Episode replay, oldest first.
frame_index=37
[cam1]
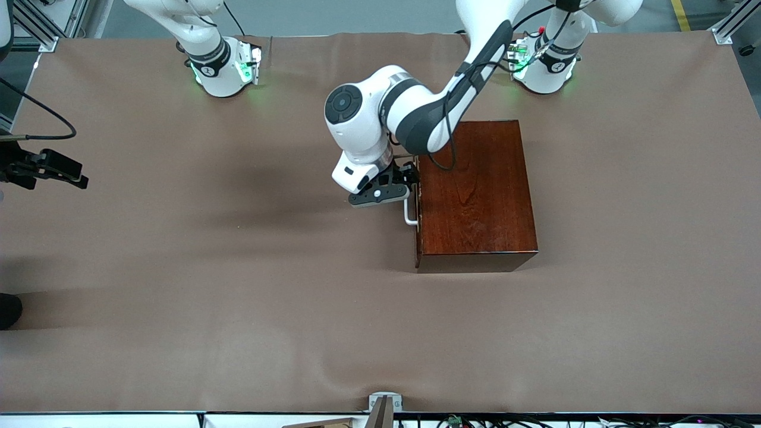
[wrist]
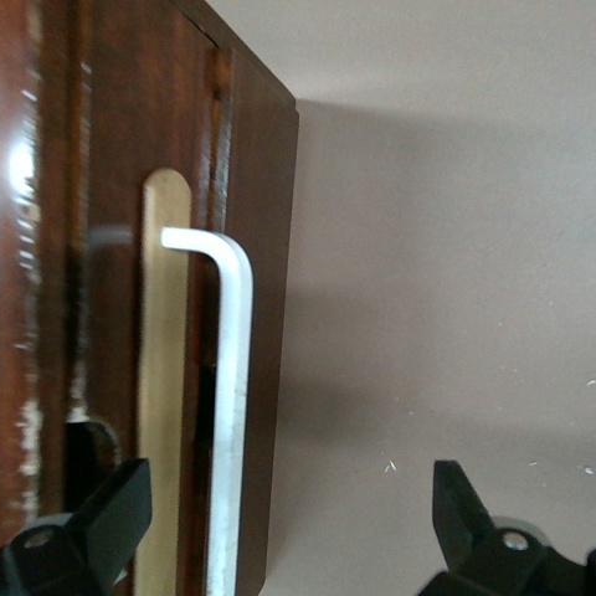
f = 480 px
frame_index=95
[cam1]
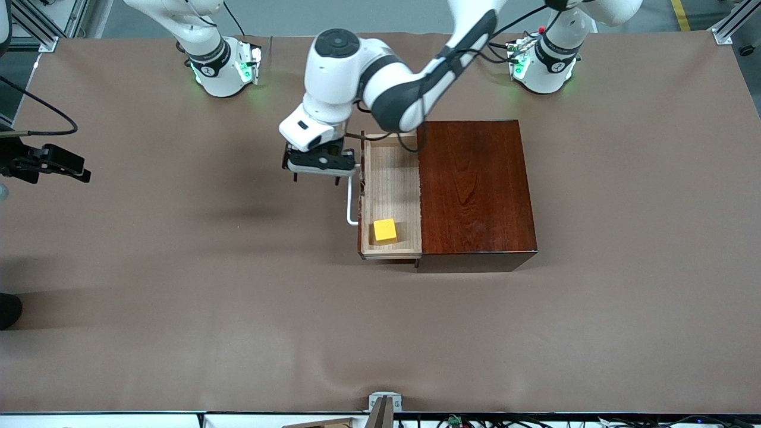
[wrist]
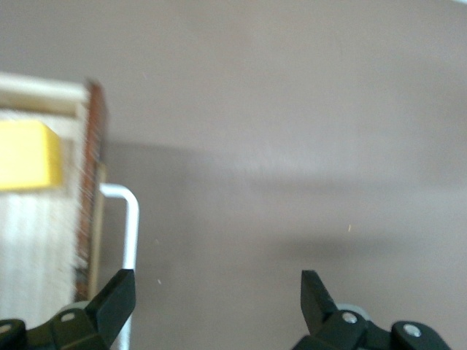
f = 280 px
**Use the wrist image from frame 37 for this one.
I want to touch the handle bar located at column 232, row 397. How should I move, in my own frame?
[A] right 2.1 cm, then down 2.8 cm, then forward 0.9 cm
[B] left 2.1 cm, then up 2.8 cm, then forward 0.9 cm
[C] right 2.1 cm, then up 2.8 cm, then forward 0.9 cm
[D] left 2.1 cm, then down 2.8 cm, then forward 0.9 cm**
B

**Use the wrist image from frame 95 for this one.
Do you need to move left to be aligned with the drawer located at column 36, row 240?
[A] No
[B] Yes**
B

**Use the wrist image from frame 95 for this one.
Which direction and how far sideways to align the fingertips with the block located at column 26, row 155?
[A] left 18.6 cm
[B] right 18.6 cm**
A

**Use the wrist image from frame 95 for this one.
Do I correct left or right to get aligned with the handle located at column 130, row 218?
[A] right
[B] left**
B

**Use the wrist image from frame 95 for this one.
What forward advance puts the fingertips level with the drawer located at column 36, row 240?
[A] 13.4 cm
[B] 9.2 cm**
A

